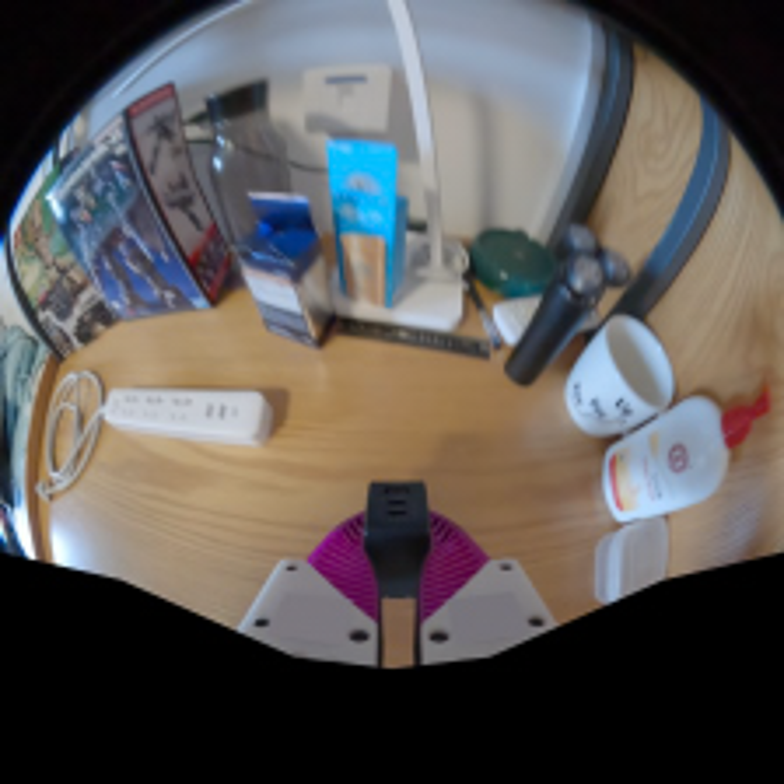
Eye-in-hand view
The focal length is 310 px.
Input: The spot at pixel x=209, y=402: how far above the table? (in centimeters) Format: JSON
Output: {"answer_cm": 2.7}
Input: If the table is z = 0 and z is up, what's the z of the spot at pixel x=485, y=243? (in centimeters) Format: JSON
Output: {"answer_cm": 3.6}
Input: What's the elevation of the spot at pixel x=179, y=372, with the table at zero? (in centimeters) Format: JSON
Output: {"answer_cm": 0.0}
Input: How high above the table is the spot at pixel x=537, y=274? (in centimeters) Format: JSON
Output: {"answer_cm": 3.6}
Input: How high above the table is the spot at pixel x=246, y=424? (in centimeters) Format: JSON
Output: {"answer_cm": 2.7}
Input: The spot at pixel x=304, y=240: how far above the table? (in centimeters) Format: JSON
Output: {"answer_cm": 11.6}
